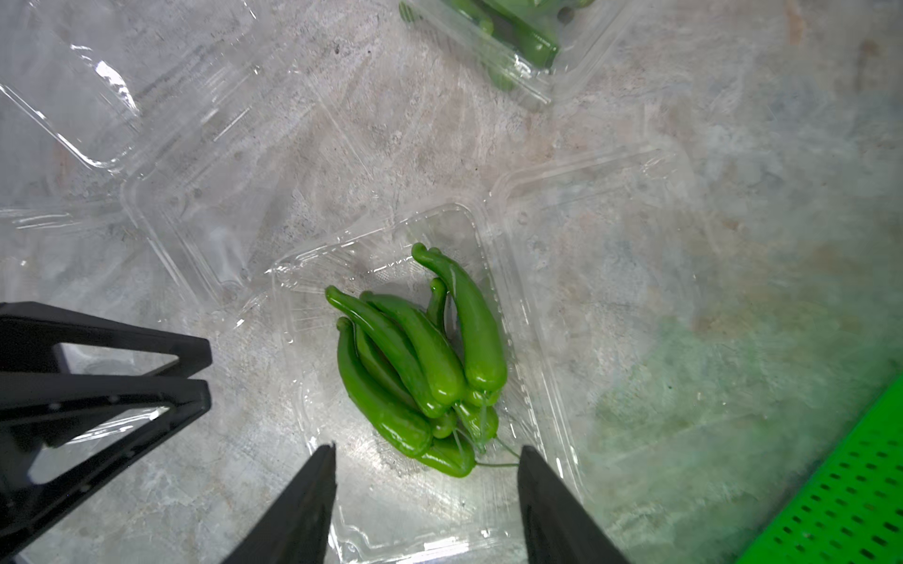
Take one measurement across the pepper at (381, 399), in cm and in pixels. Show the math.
Physical span ≈ 8.4 cm
Endpoints: (338, 343), (423, 454)
Span in pixels = √((423 − 338)² + (454 − 343)²) = 140 px
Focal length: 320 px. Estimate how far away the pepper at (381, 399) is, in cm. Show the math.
Distance = focal length × physical span ÷ span in pixels = 320 × 8.4 ÷ 140 = 19.2 cm
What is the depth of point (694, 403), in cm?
20.2
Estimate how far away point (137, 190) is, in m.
0.27
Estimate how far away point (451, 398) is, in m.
0.17
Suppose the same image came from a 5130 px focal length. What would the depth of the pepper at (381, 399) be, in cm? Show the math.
Distance = focal length × physical span ÷ span in pixels = 5130 × 8.4 ÷ 140 = 307.8 cm
